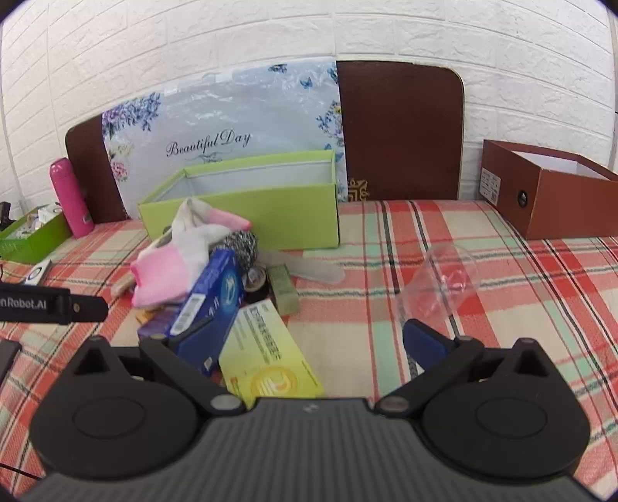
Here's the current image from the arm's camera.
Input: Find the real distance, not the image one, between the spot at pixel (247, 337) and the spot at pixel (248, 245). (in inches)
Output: 4.2 inches
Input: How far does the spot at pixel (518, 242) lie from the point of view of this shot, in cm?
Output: The spot at pixel (518, 242) sits about 33.1 centimeters away.
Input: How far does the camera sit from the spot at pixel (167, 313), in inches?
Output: Approximately 8.8 inches.
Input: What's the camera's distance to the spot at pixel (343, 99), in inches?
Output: Its depth is about 16.2 inches.
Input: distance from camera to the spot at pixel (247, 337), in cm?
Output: Roughly 23.5 centimeters from the viewpoint.
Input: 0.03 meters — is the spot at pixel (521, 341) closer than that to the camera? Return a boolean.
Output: False
